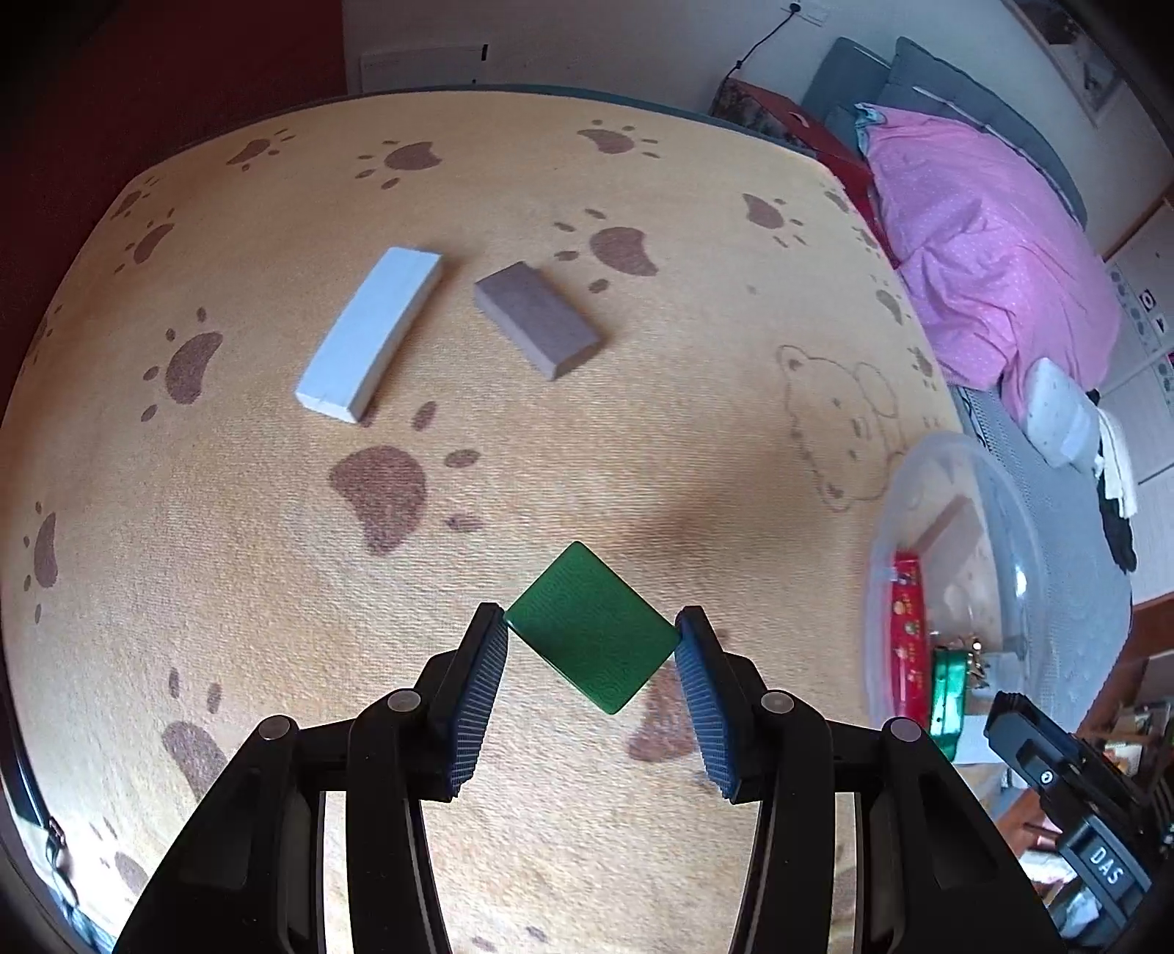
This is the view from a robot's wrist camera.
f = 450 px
Input: Were this image turned on its side clockwise, would the light blue block seen at (340, 379) be shown above or below the green block seen at (580, 617)?
a) below
b) above
Output: b)
Input: From the camera's view, which way should the green block seen at (580, 617) not be slid if it is meant to get closer to the light blue block seen at (340, 379) sideways: left or right?
a) right
b) left
Output: a)
Input: Taking the top-left corner as the origin, which would have the maximum y pixel coordinate, the light blue block seen at (340, 379) or the green block seen at (580, 617)?
a) the light blue block
b) the green block
Output: b)
